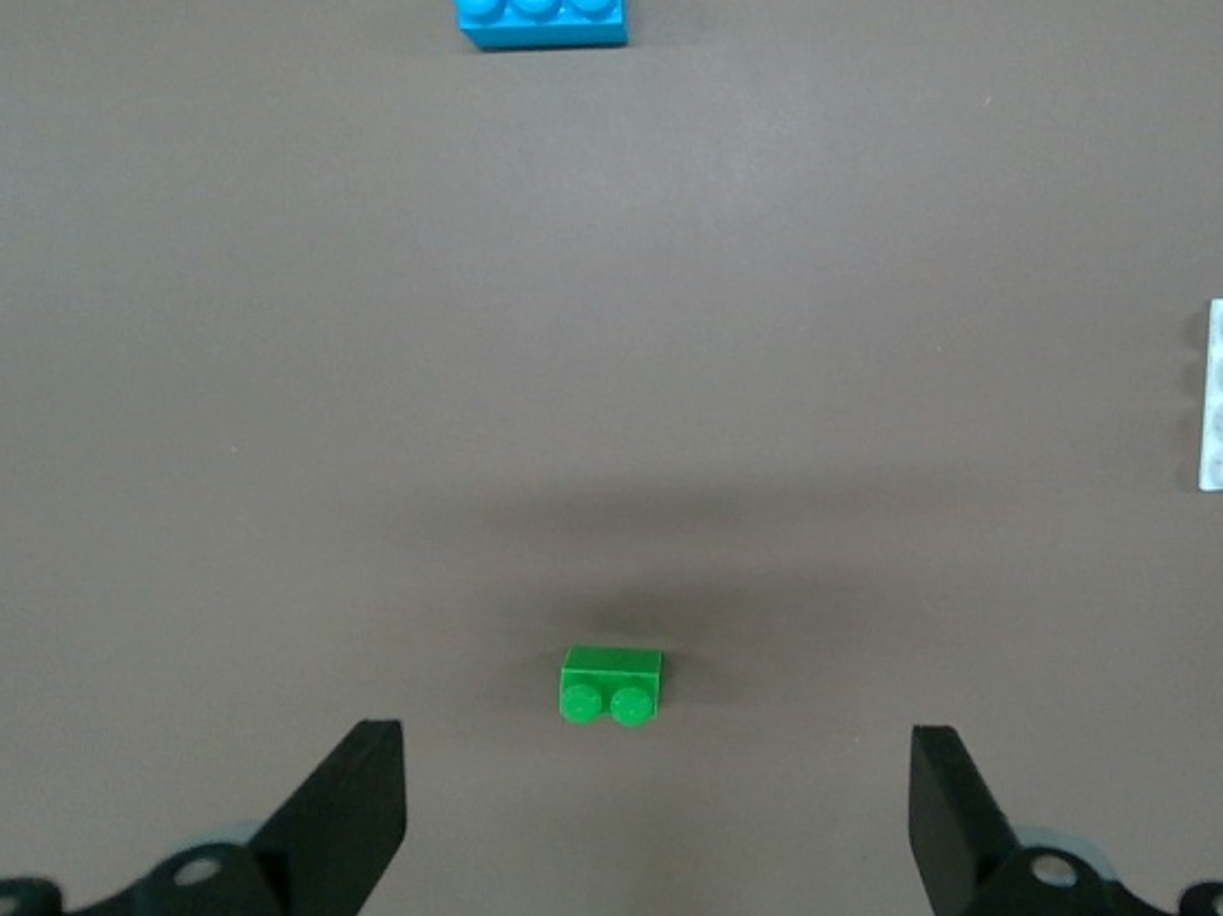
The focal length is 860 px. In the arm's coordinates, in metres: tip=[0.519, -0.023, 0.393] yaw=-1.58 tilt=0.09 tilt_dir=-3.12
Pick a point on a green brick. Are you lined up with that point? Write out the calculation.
Green brick: at (611, 684)
Where the gripper would land: (697, 408)
Offset right in the image ≈ -0.057 m
Offset up in the image ≈ -0.170 m
Image right, in the arm's axes = (cos(yaw), sin(yaw)) = (cos(-1.58), sin(-1.58)) = (-0.009, -1.000)
Image up, in the arm's axes = (-sin(yaw), cos(yaw)) = (1.000, -0.009)
Move = offset right × image right + offset up × image up = -0.057 × (-0.009, -1.000) + (-0.170) × (1.000, -0.009) = (-0.169, 0.059) m
Target = tip + move = (0.519, -0.023) + (-0.169, 0.059) = (0.350, 0.036) m
Distance to move = √((-0.169)² + 0.059²) = 0.179 m
Lined up (within 0.02 m)? 0.179 ≥ 0.02, so no
